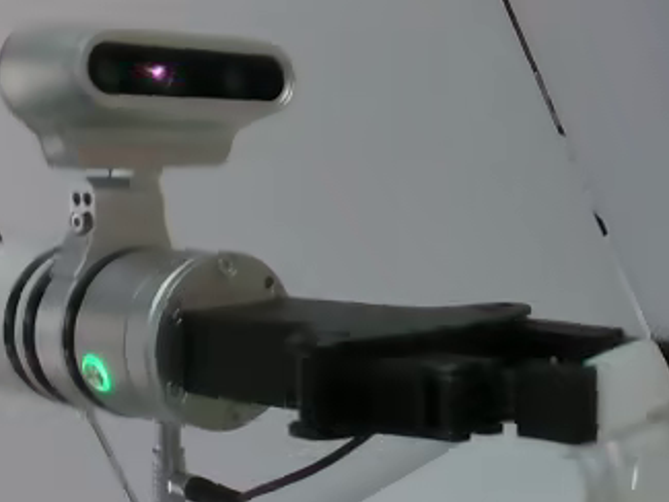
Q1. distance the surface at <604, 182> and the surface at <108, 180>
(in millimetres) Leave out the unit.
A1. 563

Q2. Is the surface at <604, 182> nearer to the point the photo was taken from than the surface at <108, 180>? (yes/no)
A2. no

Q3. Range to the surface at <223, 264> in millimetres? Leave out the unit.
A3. 403

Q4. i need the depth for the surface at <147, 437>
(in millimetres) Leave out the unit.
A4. 879

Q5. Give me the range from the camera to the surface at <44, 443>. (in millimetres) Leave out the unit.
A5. 858

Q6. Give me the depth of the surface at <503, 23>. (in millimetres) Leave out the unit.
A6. 922

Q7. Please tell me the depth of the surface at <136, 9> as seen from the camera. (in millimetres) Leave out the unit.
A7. 856

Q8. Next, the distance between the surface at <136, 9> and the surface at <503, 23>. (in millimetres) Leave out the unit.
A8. 264

